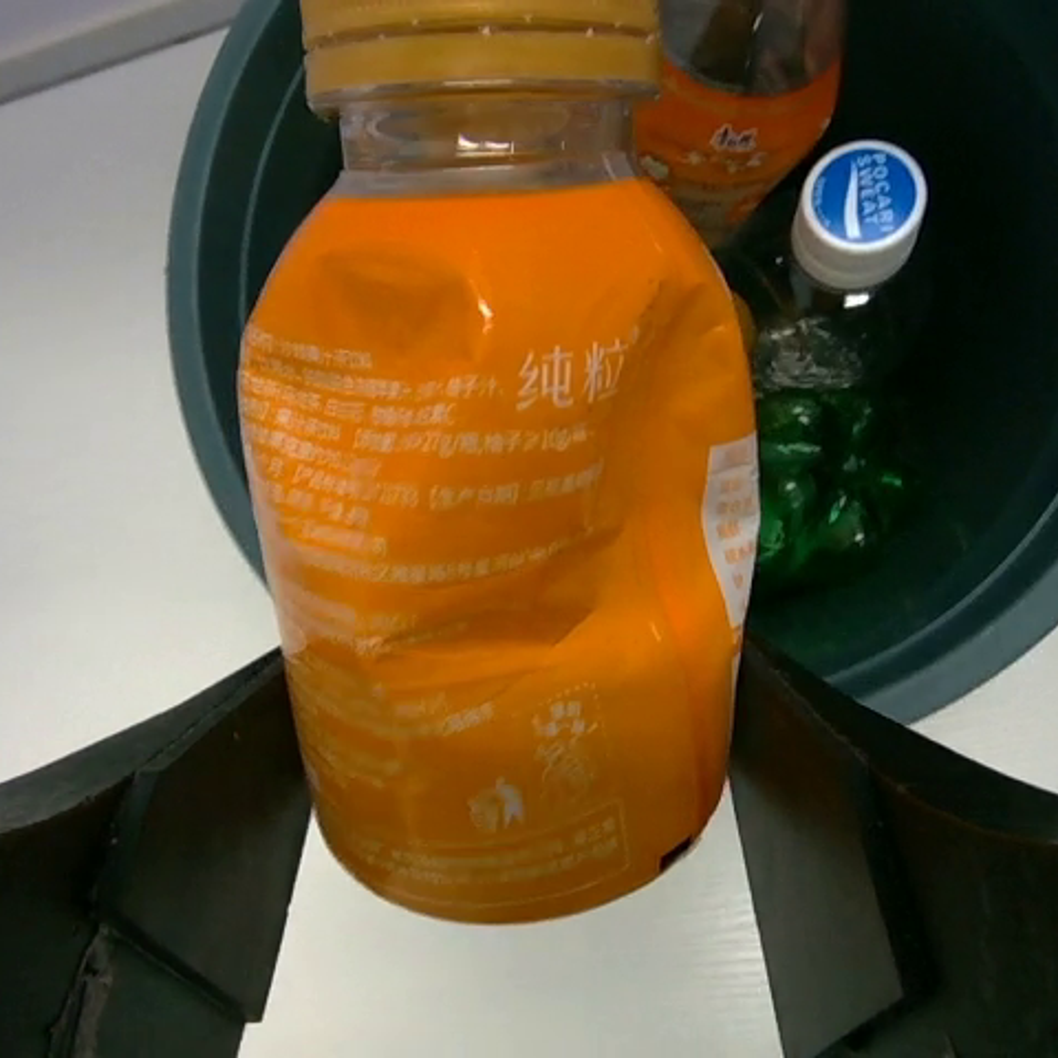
To approach the orange-capped bottle at (497,417) from the side away from the dark blue label at (865,188), do I come in from the left or right, in the camera view?
left
If a fog effect that thickens with distance were added to this image, which of the dark blue label at (865,188) or the yellow cap at (364,45) would look more washed out?
the dark blue label
Going straight to the dark blue label at (865,188) from the yellow cap at (364,45), does the wrist move toward the image's right or left side?
right
If a grayscale depth render shows close things white and distant things black, which would be blacker, the orange-capped bottle at (497,417) or the dark blue label at (865,188)?
the dark blue label
